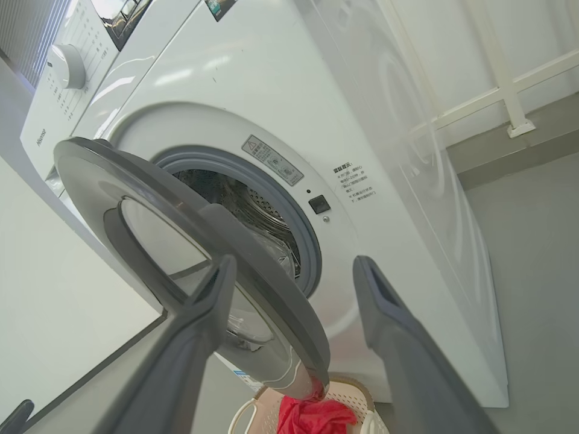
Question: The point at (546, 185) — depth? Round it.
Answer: About 0.79 m from the camera.

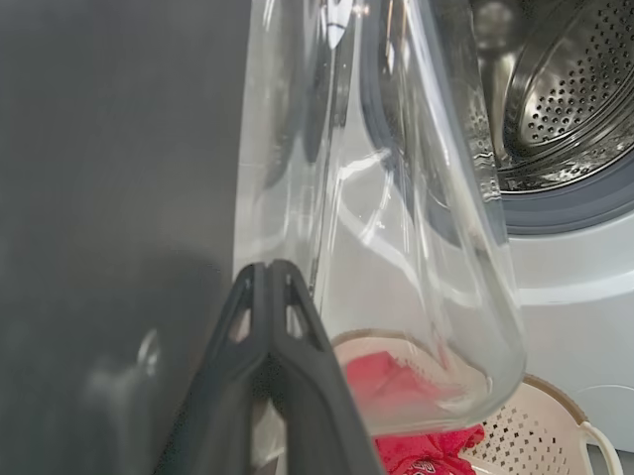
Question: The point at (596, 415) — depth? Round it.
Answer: About 0.61 m from the camera.

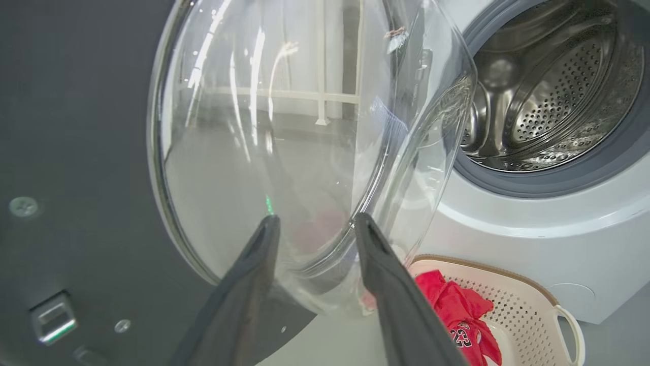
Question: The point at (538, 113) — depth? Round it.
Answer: About 0.61 m from the camera.

